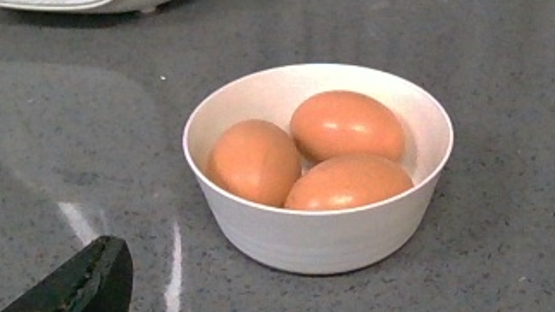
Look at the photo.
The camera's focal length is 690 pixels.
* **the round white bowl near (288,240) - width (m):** 0.109
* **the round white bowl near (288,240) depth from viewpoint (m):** 0.271
